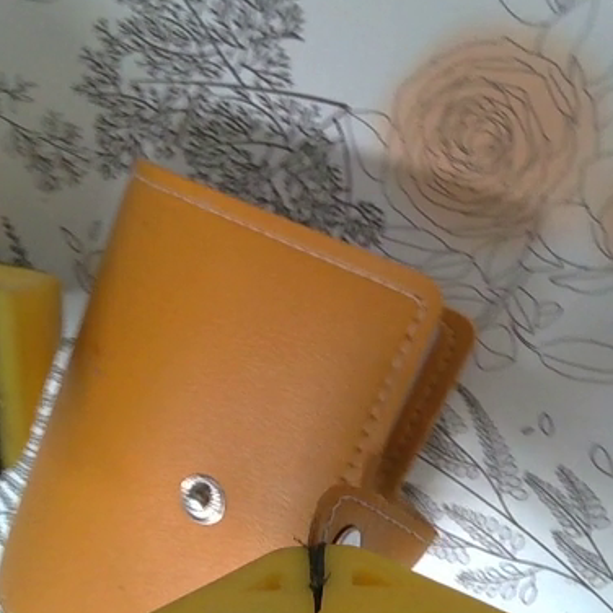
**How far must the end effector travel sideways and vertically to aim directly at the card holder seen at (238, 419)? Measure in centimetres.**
1.3 left, then 1.0 up

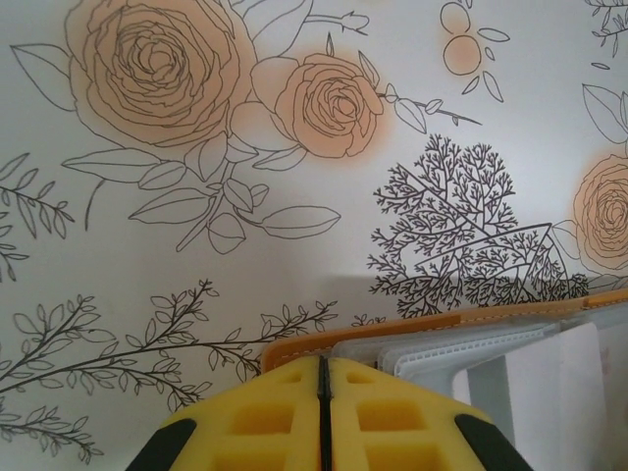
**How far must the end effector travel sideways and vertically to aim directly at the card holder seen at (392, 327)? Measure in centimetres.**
1.9 right, then 0.2 up

